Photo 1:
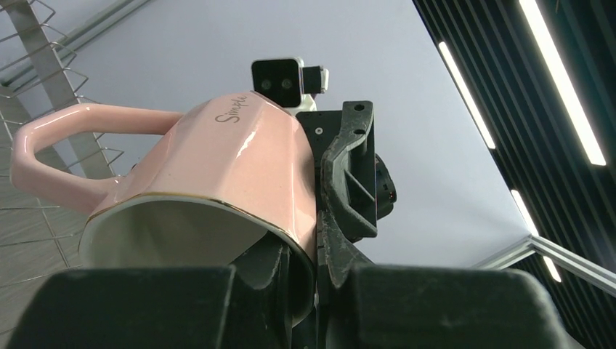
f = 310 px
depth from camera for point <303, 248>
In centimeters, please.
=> 10.1
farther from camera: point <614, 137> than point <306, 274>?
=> yep
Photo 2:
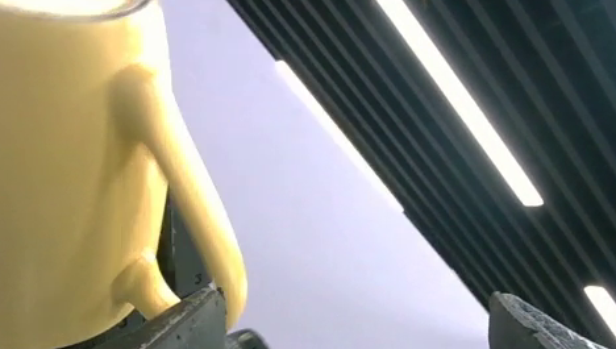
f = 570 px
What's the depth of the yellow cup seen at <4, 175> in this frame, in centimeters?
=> 14.0
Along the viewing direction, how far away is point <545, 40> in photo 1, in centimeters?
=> 189.0
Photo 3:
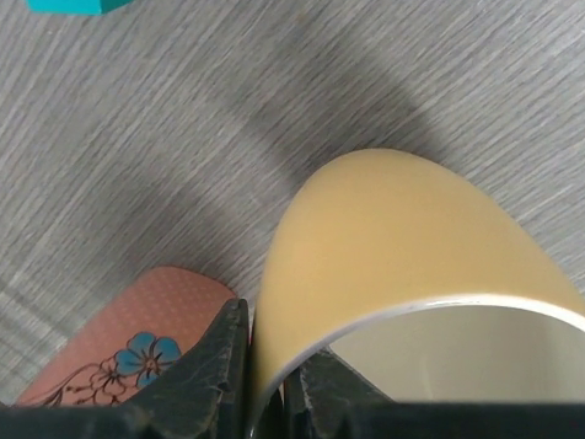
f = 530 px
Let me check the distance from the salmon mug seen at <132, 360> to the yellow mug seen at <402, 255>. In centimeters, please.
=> 11.1
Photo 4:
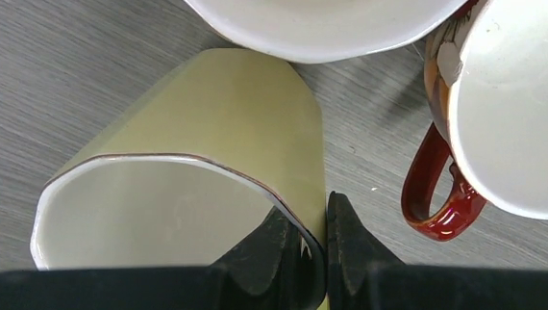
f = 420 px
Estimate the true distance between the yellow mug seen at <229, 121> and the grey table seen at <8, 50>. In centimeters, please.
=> 15.1
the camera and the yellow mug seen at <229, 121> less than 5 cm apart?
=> nope
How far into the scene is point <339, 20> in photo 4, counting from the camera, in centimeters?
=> 9.3
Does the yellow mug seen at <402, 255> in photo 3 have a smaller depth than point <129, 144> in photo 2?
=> yep
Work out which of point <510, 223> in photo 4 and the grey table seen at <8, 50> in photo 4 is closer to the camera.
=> grey table seen at <8, 50> in photo 4
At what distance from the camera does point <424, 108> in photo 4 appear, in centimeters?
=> 21.8
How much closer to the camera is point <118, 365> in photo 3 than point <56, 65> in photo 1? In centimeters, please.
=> 15.0
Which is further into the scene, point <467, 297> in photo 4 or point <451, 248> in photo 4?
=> point <451, 248> in photo 4
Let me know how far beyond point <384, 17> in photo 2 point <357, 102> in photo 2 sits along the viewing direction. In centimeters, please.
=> 49.3
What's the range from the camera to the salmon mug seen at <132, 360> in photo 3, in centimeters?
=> 17.3
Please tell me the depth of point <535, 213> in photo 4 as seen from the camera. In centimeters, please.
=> 15.1
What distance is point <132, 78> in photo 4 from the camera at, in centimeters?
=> 21.4
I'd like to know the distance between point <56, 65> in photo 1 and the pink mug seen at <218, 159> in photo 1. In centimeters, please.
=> 33.4
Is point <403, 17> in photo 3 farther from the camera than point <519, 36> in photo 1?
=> nope
